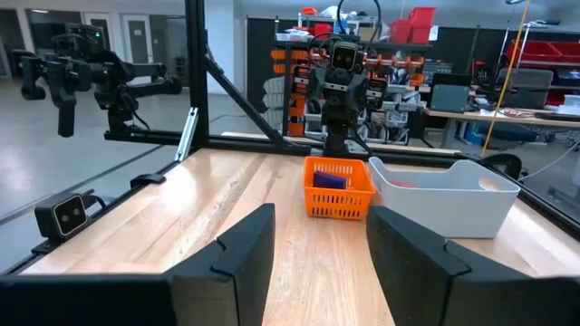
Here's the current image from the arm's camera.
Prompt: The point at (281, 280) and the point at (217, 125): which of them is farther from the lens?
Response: the point at (217, 125)

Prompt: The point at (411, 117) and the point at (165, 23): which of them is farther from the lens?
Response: the point at (165, 23)

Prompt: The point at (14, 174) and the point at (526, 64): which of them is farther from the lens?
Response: the point at (526, 64)

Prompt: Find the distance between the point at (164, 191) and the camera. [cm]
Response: roughly 52 centimetres

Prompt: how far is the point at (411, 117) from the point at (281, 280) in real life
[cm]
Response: roughly 213 centimetres

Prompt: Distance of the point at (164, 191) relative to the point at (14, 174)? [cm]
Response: roughly 279 centimetres

